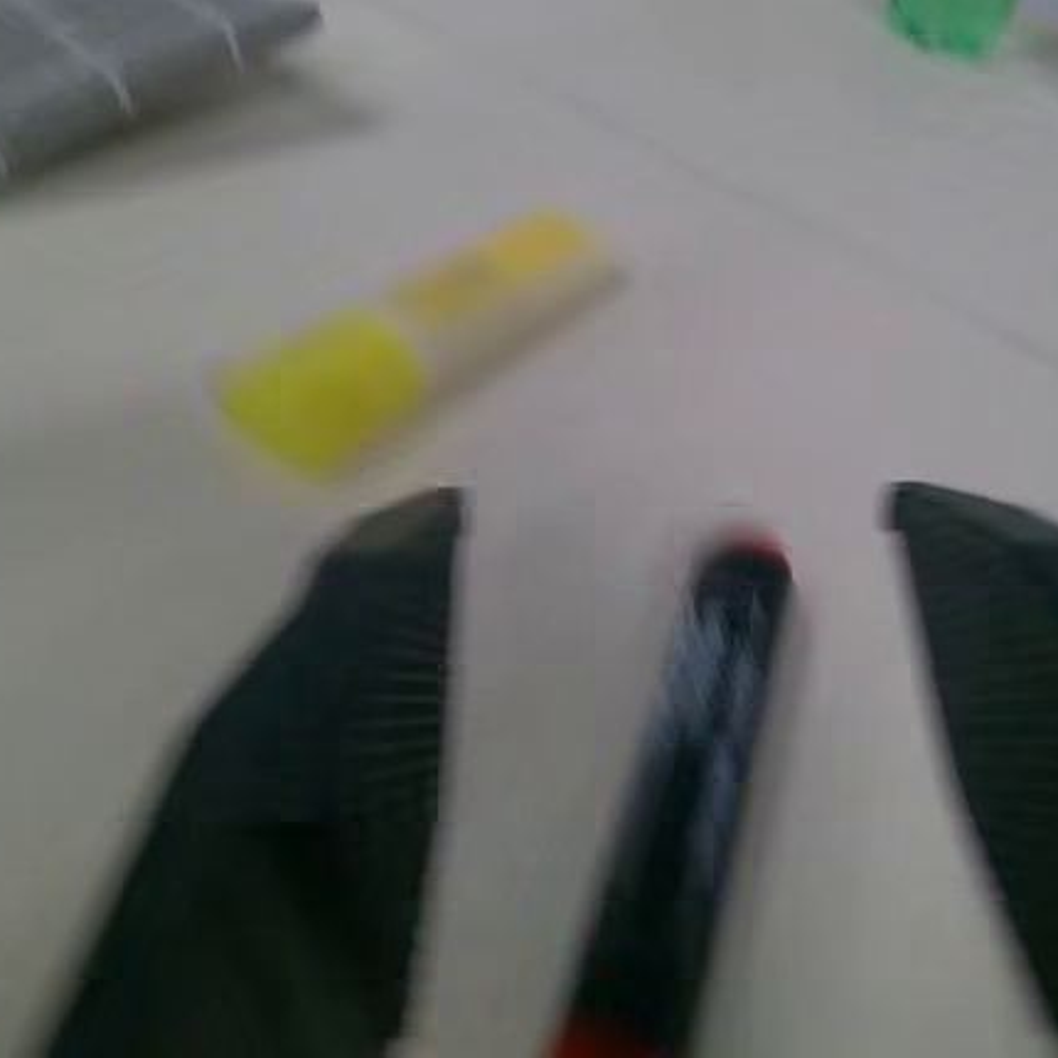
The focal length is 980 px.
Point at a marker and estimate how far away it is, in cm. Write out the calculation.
Position in the image: (709, 727)
Opposite edges: (630, 789), (739, 821)
Apparent size = sqrt((739 - 630)^2 + (821 - 789)^2) = 114 px
Physical size ≈ 1.7 cm
Depth = focal length * physical size / apparent size = 980 * 1.7 / 114 = 14.6 cm
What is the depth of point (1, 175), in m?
0.24
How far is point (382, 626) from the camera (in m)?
0.07
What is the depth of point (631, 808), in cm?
15.0
